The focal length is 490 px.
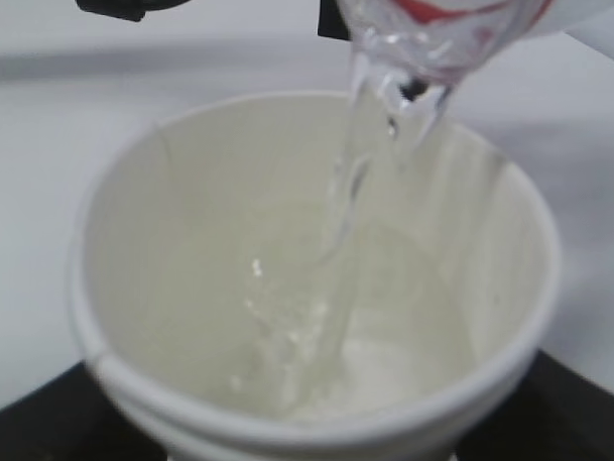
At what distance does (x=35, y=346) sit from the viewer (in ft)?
0.67

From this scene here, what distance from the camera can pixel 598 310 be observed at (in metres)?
0.23

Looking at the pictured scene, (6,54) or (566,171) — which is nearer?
(566,171)

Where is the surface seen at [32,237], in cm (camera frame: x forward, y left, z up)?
(25.4, 13.8, -0.3)

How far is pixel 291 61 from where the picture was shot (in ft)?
1.51

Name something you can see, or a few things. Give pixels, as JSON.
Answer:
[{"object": "cup", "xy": [313, 280]}]

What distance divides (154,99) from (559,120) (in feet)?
1.03

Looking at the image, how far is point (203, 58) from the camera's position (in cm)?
45.6

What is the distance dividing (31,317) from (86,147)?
14.4cm

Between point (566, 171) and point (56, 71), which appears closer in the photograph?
point (566, 171)

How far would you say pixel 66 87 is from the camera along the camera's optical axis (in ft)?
1.29

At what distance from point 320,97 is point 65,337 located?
0.16 m

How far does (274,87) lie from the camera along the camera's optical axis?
1.356 ft

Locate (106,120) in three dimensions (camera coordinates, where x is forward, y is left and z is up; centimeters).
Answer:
(35.3, 14.2, 7.8)

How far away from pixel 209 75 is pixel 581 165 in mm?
299

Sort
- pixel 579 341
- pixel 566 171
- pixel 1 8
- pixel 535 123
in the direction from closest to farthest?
1. pixel 579 341
2. pixel 566 171
3. pixel 535 123
4. pixel 1 8

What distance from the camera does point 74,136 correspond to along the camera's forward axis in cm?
33.4

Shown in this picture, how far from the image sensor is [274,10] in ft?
1.91
